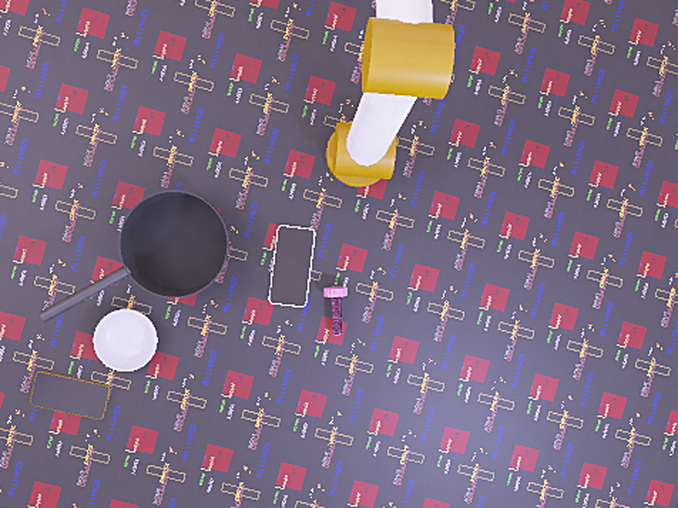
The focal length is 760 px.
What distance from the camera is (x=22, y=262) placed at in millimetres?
1491

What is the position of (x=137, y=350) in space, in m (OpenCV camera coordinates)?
(-0.400, 0.192, 1.516)

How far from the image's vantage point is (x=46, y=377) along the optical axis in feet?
4.918

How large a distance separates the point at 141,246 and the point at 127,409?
32.5 cm

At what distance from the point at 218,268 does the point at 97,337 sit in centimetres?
26.9

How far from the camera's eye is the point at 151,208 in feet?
4.934

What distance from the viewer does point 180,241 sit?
1.512 m

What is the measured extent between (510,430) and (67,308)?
36.09 inches

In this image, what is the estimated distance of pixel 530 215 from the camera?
157.8 cm

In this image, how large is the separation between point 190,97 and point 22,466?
800 mm

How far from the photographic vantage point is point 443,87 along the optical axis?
1.002m

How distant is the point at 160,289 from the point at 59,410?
320 millimetres

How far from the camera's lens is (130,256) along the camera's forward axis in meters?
1.462

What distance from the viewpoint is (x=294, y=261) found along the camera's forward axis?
5.022 feet

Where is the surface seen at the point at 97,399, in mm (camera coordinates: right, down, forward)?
(-476, 286, 1510)

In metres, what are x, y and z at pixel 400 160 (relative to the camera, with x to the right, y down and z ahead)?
(0.126, -0.192, 1.548)

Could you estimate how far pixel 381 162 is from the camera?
1406 mm
